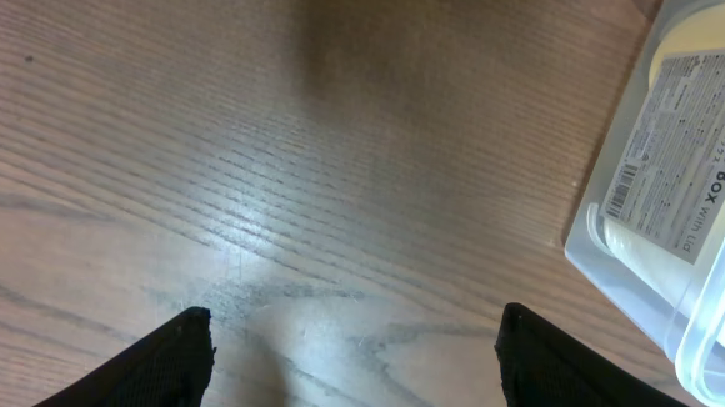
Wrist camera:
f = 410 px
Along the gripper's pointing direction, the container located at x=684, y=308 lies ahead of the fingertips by 43 millimeters.
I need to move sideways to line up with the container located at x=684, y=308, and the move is 124 millimeters to the right.
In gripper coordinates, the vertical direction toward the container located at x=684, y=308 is down.
